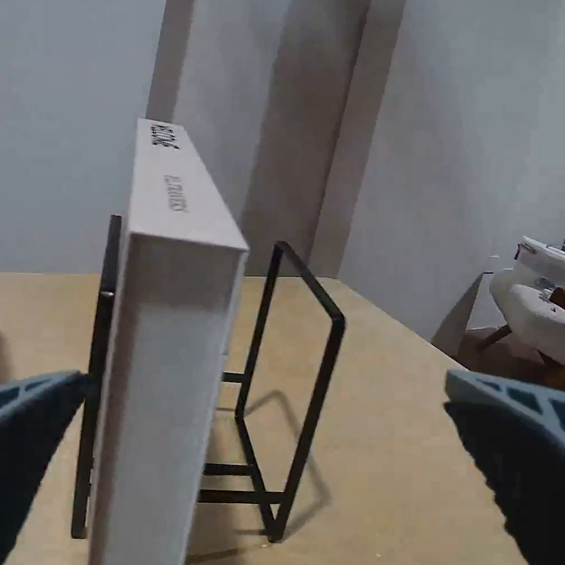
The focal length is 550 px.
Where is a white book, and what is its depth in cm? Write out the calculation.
Location: (165, 410)
Endpoints: (105, 382), (217, 398)
Apparent size = √((217 - 105)² + (398 - 382)²) = 113 px
Physical size ≈ 3.1 cm
Distance from the camera = focal length · physical size / apparent size = 550 · 3.1 / 113 = 15.1 cm
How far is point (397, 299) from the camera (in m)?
2.145
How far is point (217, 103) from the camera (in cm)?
170.5
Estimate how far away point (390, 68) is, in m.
1.769
